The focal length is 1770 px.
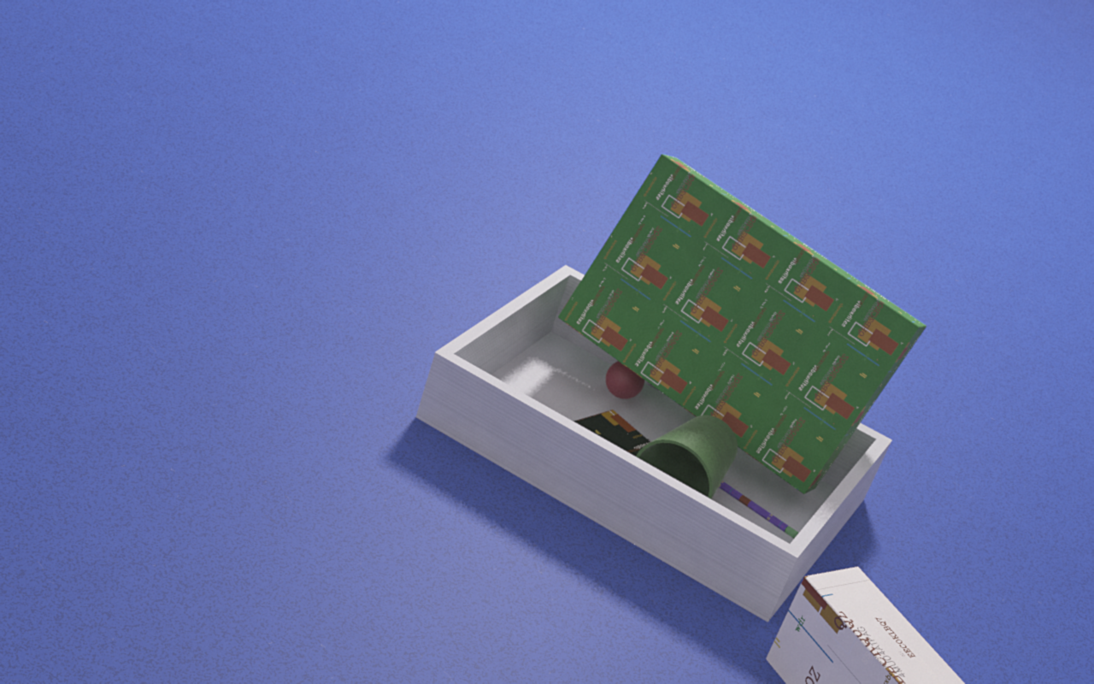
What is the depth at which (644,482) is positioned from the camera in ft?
5.157

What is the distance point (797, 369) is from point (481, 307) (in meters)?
0.366

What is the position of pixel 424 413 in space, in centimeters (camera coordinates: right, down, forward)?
(-11.5, 6.7, 166.5)

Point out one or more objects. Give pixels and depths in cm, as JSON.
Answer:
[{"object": "box", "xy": [740, 322], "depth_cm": 170.4}, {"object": "pencil", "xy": [758, 510], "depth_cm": 168.8}]

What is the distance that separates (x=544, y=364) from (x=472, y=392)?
0.193 metres

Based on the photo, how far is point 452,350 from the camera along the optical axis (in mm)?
1644

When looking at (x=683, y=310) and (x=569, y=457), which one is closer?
(x=569, y=457)

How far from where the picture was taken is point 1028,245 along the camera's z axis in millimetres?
2426

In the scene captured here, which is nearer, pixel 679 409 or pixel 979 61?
pixel 679 409

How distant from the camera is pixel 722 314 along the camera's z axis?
1.710 metres

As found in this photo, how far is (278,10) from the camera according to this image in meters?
2.373

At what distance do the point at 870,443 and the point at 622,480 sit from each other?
0.292 metres

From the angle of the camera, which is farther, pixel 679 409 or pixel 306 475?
pixel 679 409

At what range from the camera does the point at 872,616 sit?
1447 millimetres

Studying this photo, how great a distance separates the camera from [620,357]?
1.747m

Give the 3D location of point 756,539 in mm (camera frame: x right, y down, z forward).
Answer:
(182, 172, 1537)

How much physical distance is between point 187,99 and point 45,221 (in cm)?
35.9

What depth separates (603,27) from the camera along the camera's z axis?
8.734 ft
